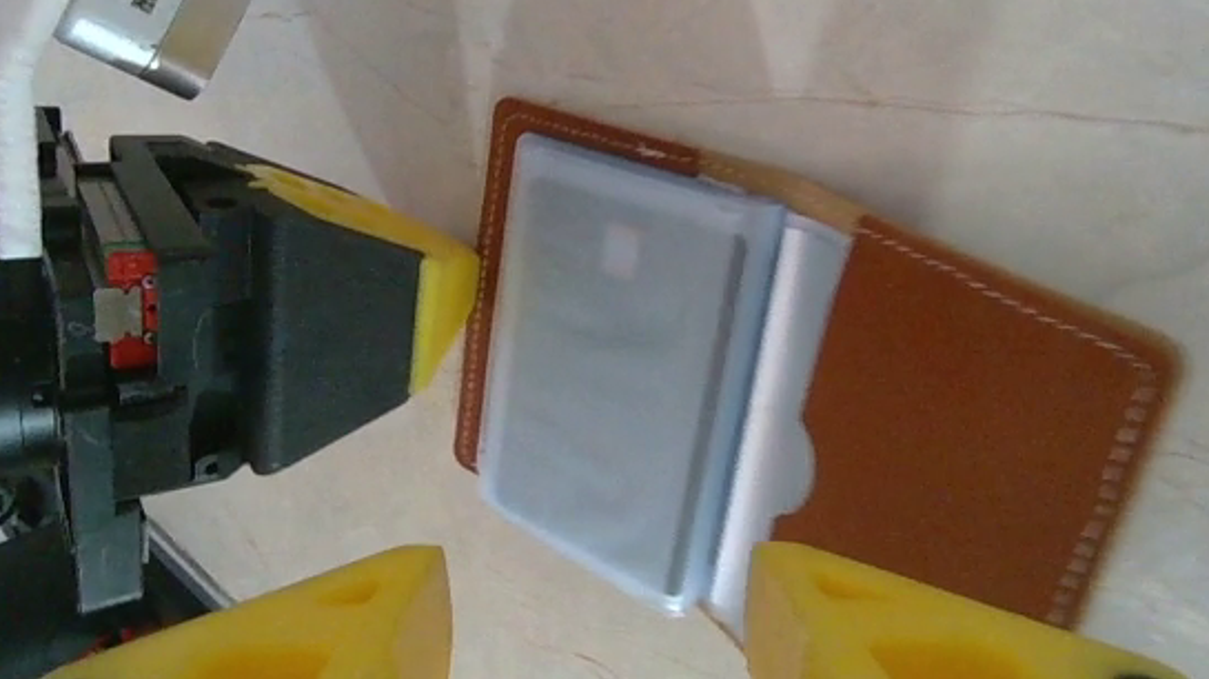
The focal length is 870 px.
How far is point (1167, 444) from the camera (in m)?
0.145
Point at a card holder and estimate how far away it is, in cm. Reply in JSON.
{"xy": [970, 416], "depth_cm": 15.3}
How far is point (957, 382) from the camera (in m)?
0.154
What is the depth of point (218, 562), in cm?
34.9
